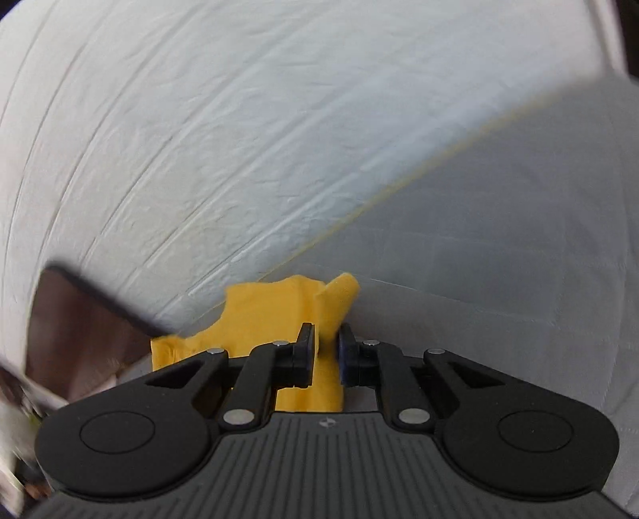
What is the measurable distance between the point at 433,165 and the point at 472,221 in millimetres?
87

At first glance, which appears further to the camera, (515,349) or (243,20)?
(243,20)

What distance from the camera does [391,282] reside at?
0.732ft

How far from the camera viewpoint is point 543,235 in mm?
158

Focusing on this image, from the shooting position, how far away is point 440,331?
0.176 m

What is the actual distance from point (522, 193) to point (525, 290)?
7.9 centimetres

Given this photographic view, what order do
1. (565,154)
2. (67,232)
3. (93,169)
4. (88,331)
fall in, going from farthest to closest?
(88,331), (67,232), (93,169), (565,154)

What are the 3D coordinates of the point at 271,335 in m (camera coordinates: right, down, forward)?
(-0.038, 0.062, 0.220)

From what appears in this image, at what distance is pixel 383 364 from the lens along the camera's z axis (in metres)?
0.082

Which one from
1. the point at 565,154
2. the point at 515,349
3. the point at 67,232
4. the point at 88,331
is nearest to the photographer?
the point at 515,349

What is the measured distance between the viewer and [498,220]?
189 millimetres

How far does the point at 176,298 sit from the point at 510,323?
0.403m

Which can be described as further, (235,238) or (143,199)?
(235,238)

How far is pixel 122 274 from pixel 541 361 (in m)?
0.461

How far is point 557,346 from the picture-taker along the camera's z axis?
0.395ft

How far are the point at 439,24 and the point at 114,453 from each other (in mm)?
303

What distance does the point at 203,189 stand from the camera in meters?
0.280

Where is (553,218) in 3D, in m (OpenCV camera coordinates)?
(0.157, -0.024, 0.158)

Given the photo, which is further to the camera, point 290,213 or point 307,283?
point 290,213

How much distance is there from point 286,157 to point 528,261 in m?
0.218

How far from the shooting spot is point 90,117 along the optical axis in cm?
20.3

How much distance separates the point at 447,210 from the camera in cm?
22.5

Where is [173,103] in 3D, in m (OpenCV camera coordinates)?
(-0.129, -0.131, 0.214)
